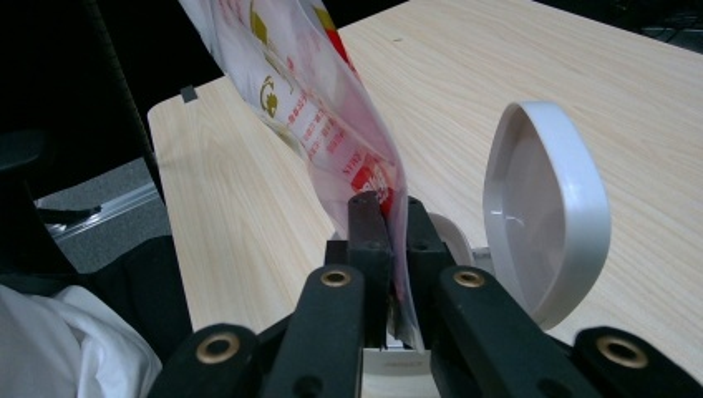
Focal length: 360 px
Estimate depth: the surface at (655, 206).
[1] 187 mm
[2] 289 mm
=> [2] 289 mm
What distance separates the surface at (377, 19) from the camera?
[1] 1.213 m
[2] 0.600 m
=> [2] 0.600 m
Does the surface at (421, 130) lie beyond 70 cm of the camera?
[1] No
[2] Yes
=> [1] No
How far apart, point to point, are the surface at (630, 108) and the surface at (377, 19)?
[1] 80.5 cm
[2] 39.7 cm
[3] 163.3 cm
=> [2] 39.7 cm
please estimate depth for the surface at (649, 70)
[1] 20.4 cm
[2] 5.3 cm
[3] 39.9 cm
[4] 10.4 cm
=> [3] 39.9 cm
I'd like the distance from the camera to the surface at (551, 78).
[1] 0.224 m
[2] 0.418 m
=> [2] 0.418 m
